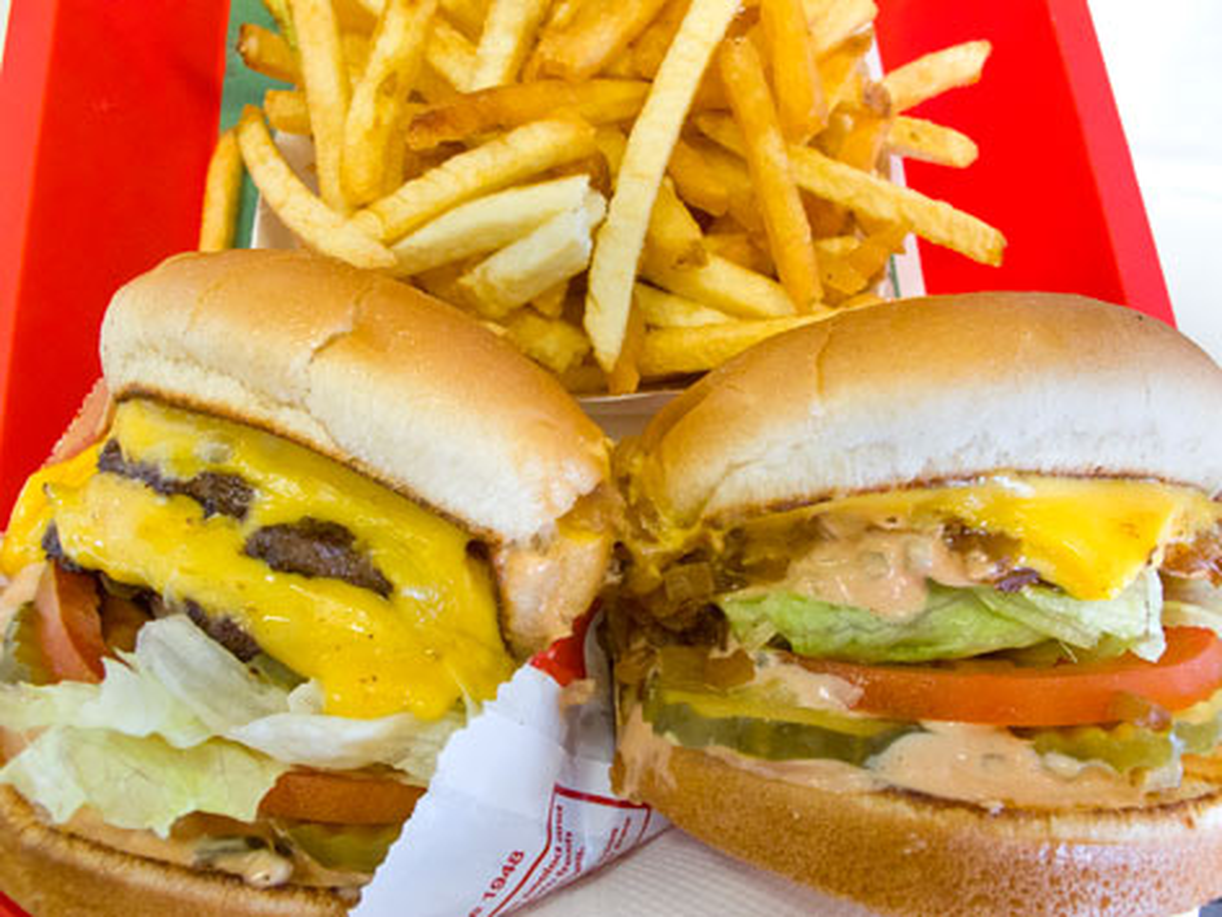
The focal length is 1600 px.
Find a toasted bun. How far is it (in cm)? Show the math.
Position in the image: (381, 402)
Endpoints: (138, 278), (609, 532)
Size in pixels = √((609 − 138)² + (532 − 278)²) = 535 px
Real size ≈ 10.0 cm
Depth = focal length × real size / size in pixels = 1600 × 10.0 / 535 = 29.9 cm
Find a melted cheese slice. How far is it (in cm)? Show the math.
Position in the image: (291, 604)
Endpoints: (58, 480), (508, 672)
Size in pixels = √((508 − 58)² + (672 − 480)²) = 489 px
Real size ≈ 9.1 cm
Depth = focal length × real size / size in pixels = 1600 × 9.1 / 489 = 29.8 cm
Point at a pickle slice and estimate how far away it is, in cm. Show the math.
Position in the image: (343, 845)
Endpoints: (280, 830), (389, 848)
Size in pixels = √((389 − 280)² + (848 − 830)²) = 110 px
Real size ≈ 2.0 cm
Depth = focal length × real size / size in pixels = 1600 × 2.0 / 110 = 29.1 cm
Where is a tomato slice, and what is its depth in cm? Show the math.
Position in the image: (340, 799)
Endpoints: (265, 796), (418, 799)
Size in pixels = √((418 − 265)² + (799 − 796)²) = 153 px
Real size ≈ 2.8 cm
Depth = focal length × real size / size in pixels = 1600 × 2.8 / 153 = 29.3 cm
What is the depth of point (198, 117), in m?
0.503
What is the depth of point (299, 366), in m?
0.293
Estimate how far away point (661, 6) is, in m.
0.386
